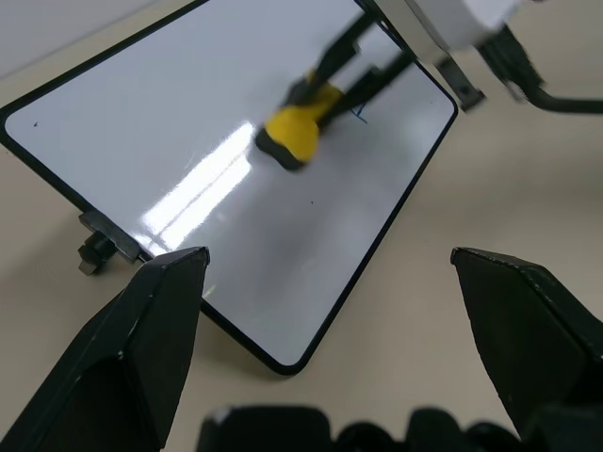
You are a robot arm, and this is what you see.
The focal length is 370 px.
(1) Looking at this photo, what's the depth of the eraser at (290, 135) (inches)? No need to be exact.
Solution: The depth is 9 in.
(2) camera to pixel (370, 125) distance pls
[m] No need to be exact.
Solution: Depth: 0.28 m.
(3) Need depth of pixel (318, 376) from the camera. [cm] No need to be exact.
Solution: About 21 cm from the camera.
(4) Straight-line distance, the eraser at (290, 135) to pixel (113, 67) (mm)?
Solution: 108 mm or so.
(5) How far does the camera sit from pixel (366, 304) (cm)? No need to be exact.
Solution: About 23 cm.
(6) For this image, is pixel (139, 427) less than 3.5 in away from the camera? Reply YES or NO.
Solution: YES
